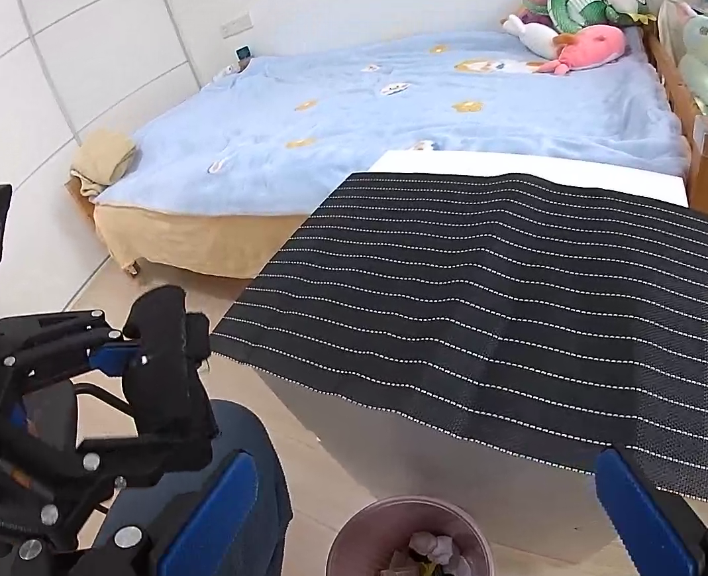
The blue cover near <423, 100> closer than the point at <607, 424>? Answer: No.
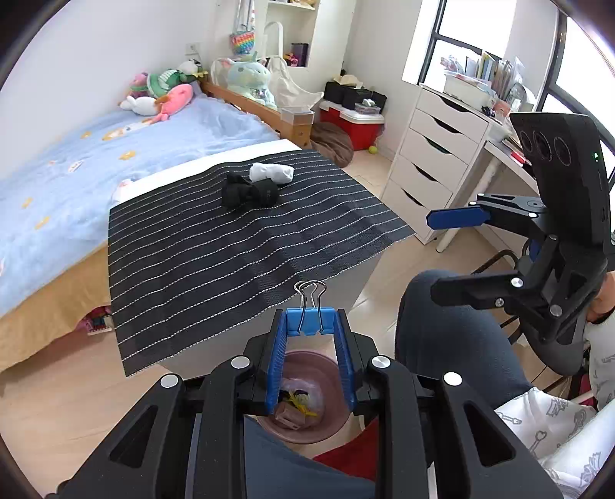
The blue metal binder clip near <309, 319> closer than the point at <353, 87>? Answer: Yes.
